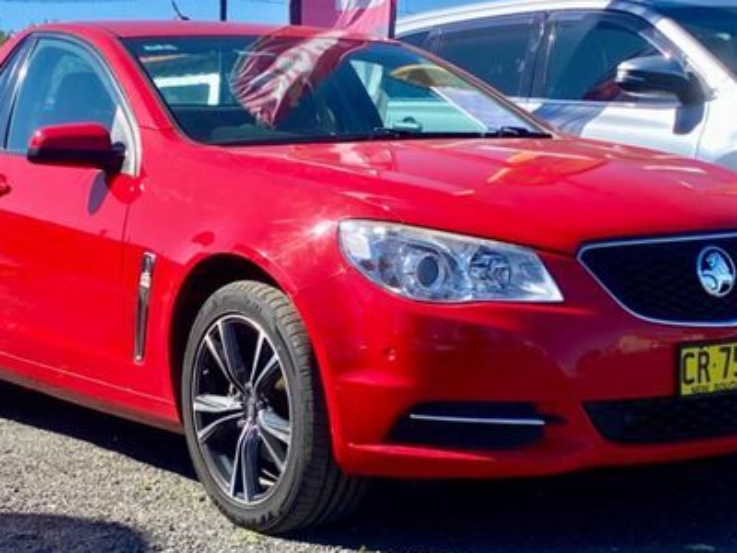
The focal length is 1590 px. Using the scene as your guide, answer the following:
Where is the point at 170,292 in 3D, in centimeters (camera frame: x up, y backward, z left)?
(-5, -482, 60)

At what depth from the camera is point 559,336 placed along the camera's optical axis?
4198 mm

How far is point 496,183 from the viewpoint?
4546mm

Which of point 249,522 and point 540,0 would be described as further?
point 540,0

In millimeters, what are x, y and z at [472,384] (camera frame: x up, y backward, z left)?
(-284, -4203, -274)

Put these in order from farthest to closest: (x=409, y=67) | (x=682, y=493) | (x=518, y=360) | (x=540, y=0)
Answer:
(x=540, y=0) > (x=409, y=67) > (x=682, y=493) > (x=518, y=360)

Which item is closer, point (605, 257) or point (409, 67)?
point (605, 257)

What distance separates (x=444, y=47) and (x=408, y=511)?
14.5 ft

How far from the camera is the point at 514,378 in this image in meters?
4.20

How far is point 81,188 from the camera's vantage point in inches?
208

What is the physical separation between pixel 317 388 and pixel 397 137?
1.36m

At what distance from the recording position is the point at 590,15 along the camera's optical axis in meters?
8.02

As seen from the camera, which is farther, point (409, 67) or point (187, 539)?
point (409, 67)

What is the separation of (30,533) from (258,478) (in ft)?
2.25

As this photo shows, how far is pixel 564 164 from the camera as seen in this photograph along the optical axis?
193 inches

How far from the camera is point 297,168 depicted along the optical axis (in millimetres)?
4688

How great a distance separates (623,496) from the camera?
198 inches

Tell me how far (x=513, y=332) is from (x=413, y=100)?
1.86 m

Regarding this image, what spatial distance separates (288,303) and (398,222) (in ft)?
1.33

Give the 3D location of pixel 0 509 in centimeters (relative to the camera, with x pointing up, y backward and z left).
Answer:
(-72, -491, 114)

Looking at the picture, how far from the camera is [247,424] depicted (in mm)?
4633

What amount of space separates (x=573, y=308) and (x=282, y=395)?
0.91m

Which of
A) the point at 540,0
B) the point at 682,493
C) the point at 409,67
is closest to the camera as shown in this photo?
the point at 682,493
